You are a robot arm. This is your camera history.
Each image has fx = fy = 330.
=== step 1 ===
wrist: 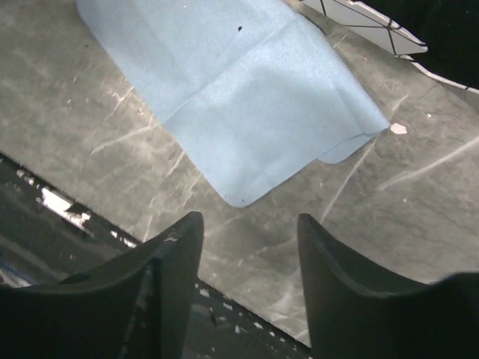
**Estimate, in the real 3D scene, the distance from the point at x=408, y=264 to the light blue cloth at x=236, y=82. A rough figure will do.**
~5 inches

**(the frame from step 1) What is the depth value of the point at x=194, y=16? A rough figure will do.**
~6 inches

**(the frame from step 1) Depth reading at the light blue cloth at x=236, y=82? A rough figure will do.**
~6 inches

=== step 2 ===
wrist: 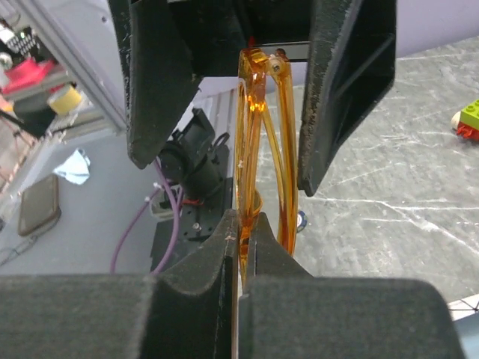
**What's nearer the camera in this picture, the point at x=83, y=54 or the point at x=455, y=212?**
the point at x=455, y=212

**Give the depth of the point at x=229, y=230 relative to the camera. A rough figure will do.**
~5 inches

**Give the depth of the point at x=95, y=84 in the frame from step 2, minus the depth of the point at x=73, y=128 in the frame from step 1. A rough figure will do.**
21 inches

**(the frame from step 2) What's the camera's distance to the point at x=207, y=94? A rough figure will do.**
~30 inches

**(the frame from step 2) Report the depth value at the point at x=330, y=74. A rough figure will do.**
~5 inches

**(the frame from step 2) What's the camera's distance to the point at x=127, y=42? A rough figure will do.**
~6 inches

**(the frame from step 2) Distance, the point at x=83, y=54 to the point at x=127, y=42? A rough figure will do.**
~24 inches

